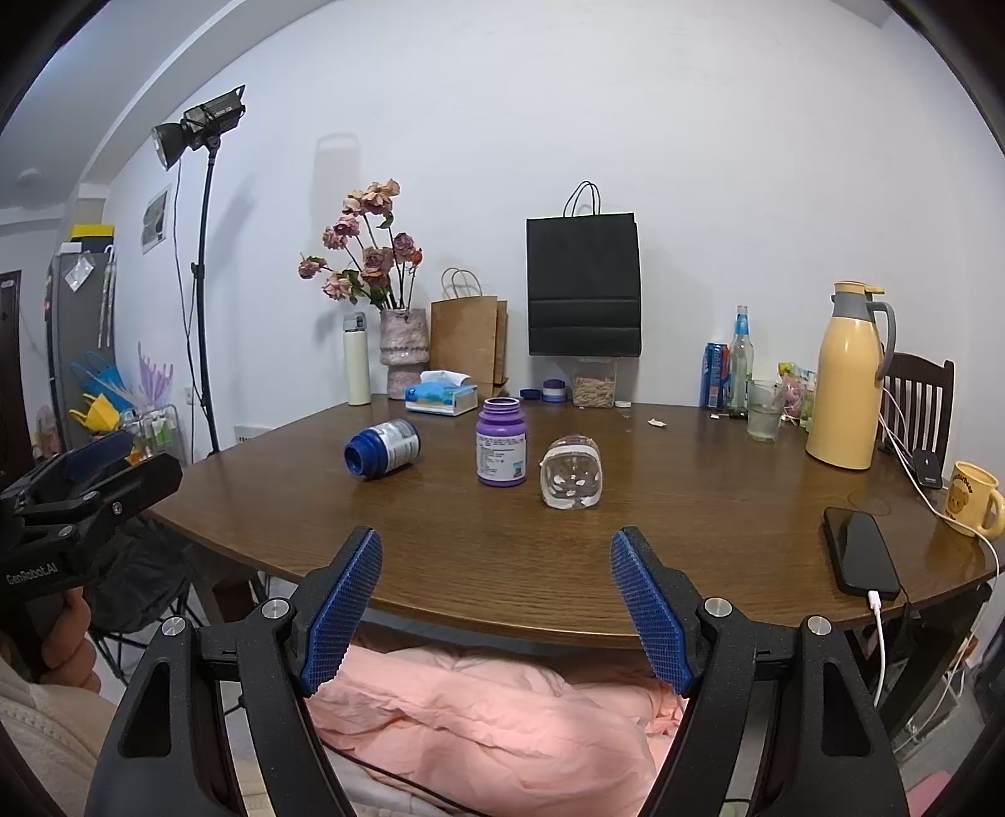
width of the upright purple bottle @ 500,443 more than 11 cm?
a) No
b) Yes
a
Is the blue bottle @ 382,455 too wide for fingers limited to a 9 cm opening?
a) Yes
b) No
b
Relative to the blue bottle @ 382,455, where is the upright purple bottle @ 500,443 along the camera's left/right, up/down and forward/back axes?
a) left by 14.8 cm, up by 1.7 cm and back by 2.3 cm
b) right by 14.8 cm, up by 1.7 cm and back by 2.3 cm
b
